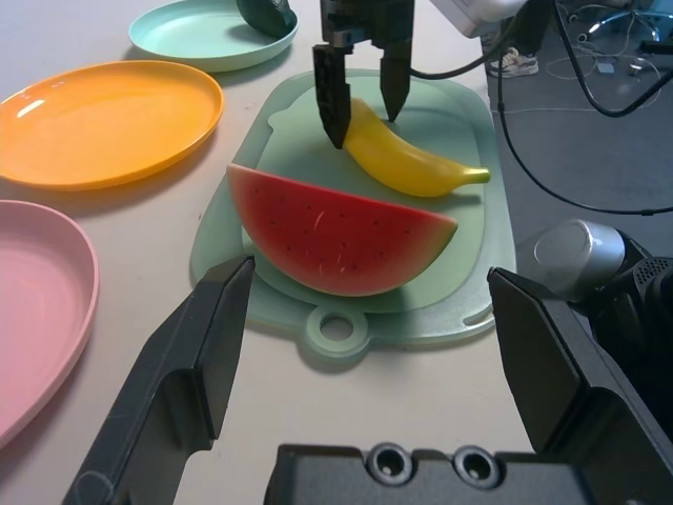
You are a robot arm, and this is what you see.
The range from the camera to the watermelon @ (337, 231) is 21.2 centimetres.
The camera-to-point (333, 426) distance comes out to 19.8 centimetres.
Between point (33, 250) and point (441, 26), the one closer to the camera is point (33, 250).
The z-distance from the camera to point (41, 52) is 47.4 centimetres.
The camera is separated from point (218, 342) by 9.2 centimetres.
